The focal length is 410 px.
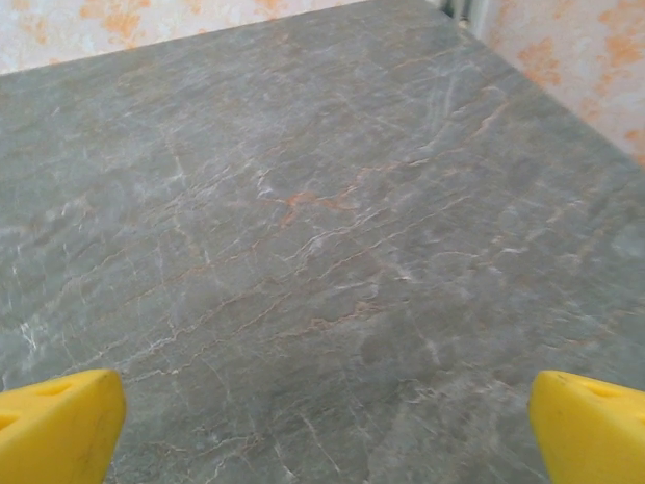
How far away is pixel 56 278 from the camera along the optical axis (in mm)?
221

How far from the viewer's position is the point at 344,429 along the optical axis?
16.3cm

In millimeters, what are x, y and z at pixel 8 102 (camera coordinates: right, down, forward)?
(-266, -118, 342)

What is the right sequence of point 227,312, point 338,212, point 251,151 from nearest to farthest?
point 227,312, point 338,212, point 251,151

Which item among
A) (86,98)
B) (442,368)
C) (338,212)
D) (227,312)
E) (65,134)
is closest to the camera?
(442,368)

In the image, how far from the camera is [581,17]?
32.0 cm

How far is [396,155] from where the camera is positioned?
0.870 ft

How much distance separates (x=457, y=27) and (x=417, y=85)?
111 mm

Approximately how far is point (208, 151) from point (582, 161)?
244mm

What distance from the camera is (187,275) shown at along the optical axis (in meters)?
0.216

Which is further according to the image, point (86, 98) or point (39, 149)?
point (86, 98)

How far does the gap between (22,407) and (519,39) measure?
1.513 feet

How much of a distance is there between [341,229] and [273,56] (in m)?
0.215

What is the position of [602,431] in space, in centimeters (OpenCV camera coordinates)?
(4.9, 3.3, 7.1)

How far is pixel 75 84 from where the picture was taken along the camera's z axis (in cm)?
35.4

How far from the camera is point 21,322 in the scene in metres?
0.205

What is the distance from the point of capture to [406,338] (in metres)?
0.185

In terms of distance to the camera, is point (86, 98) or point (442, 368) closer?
point (442, 368)

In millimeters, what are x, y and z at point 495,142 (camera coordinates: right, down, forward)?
(115, -67, 268)

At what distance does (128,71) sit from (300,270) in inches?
10.93

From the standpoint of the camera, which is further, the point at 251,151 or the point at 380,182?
the point at 251,151

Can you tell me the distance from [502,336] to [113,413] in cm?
15.7

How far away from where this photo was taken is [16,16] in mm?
352
